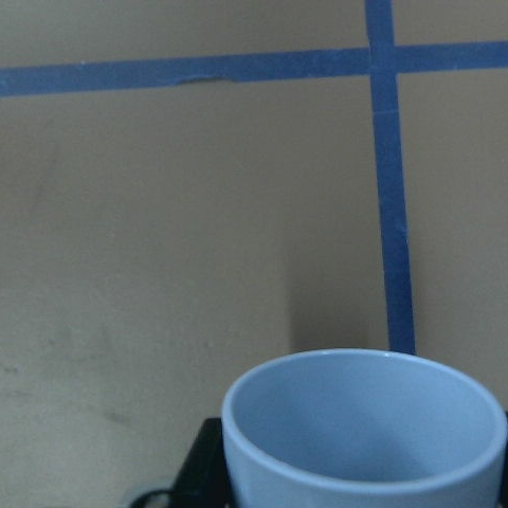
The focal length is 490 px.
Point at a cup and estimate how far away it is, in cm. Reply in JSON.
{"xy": [330, 428], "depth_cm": 16.9}
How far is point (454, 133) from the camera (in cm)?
18.4
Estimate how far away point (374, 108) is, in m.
0.182
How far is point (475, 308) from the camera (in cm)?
18.8
